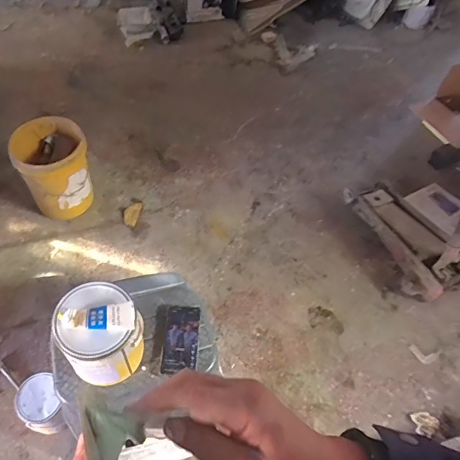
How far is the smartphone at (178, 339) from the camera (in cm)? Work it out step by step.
Edges: (183, 306), (175, 373)
Actual span parallel to the image plane ≈ 14.7 cm
Apparent span = √((183 − 175)² + (373 − 306)²) = 67 px
Focal length ≈ 420 px
Distance from the camera = focal length × actual span / apparent span = 420 × 14.7 / 67 = 92.1 cm
